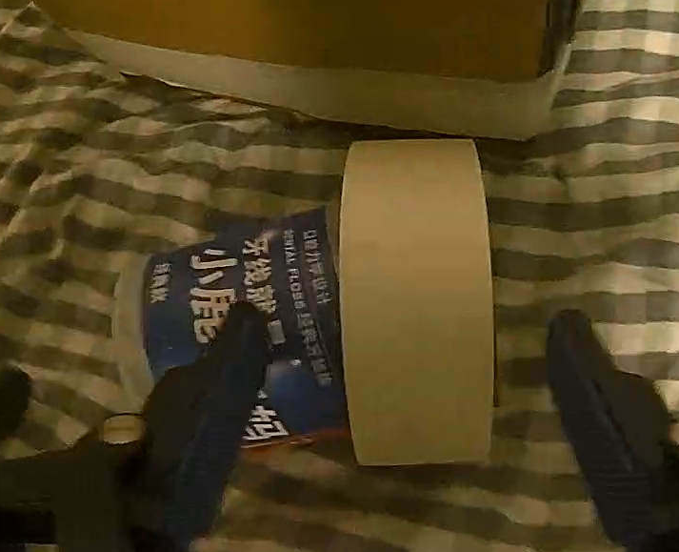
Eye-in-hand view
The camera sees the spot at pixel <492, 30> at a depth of 12 centimeters.
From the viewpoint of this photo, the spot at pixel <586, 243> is 18 centimeters away.
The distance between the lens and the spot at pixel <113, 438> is 8 centimeters.
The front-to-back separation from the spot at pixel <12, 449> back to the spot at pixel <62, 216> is 3 centimeters.
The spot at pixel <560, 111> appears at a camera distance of 19 centimeters.
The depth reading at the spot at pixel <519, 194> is 19 centimeters.
